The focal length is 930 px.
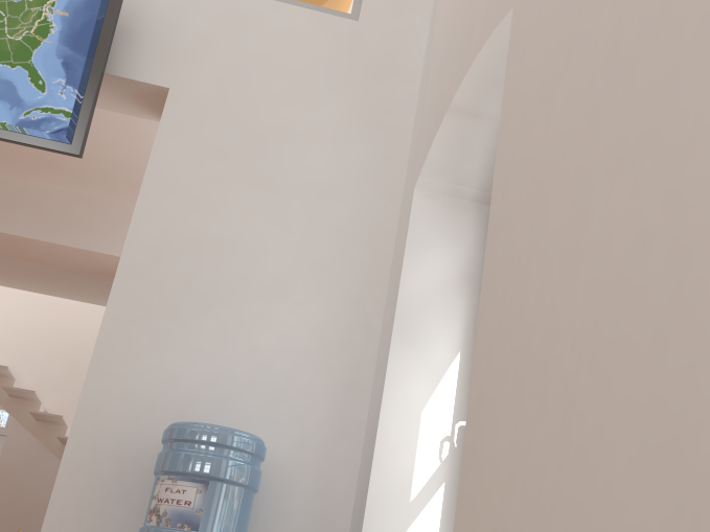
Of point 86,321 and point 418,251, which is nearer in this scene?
point 418,251

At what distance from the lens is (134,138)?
5.61 meters

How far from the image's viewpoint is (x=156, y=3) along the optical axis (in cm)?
431

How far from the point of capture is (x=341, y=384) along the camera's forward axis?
12.7 ft

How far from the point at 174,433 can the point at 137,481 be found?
0.41 metres

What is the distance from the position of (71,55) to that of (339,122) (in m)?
1.19

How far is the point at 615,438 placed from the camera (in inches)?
53.0

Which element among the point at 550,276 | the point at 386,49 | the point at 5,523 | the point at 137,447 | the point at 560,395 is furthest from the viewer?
the point at 5,523

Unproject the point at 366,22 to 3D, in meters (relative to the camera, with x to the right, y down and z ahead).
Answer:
(0.06, -1.19, 4.47)

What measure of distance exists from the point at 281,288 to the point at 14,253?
3.48 metres

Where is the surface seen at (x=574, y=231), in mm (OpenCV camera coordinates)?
(410, -64, 1710)

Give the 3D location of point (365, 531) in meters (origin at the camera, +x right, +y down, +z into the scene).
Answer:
(0.04, 0.95, 3.38)

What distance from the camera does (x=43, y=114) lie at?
3936 millimetres

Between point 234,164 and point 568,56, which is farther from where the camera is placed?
point 234,164

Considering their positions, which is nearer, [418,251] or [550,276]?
[550,276]

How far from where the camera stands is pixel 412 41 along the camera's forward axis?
177 inches

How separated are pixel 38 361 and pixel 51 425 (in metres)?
1.08

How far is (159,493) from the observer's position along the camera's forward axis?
10.7 feet

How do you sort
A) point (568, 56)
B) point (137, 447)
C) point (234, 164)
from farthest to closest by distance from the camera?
point (234, 164) → point (137, 447) → point (568, 56)

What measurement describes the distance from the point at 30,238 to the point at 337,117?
3.01 m

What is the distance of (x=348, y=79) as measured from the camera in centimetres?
435

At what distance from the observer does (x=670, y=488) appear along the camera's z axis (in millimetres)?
1150

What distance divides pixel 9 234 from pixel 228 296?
3056 mm
